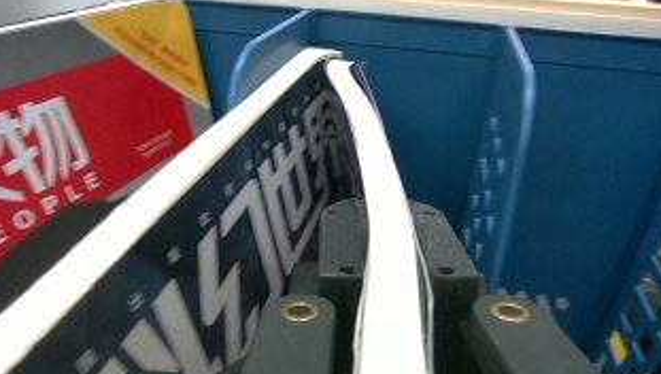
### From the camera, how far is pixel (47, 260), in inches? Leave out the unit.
6.3

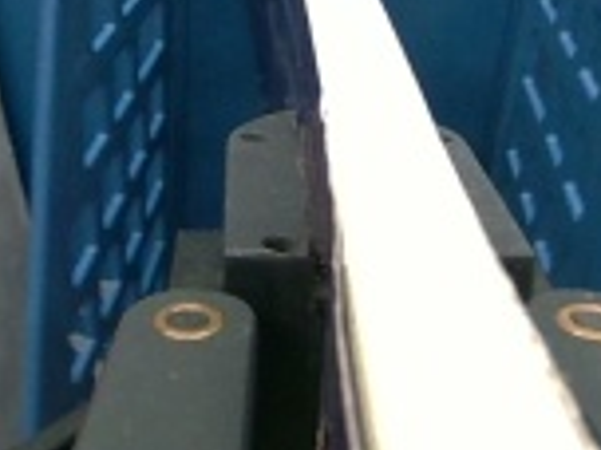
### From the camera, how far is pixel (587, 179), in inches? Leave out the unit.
5.4

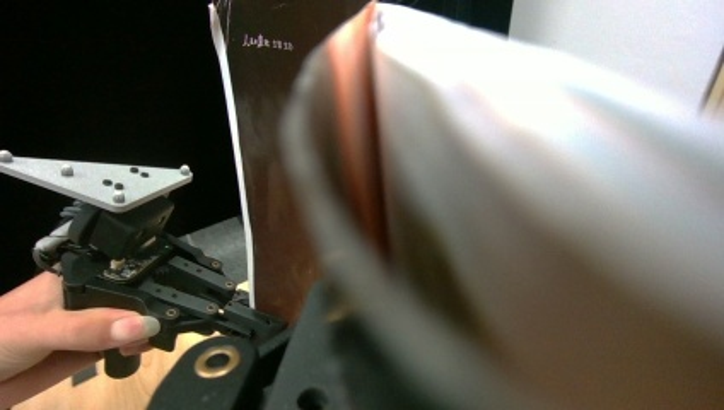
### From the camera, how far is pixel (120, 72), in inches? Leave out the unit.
40.8

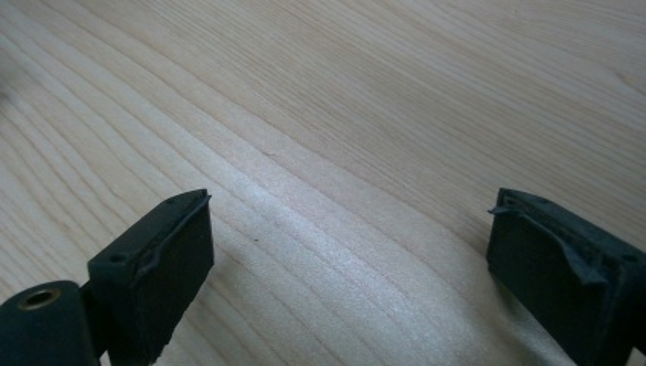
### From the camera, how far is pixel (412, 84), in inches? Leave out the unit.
5.3

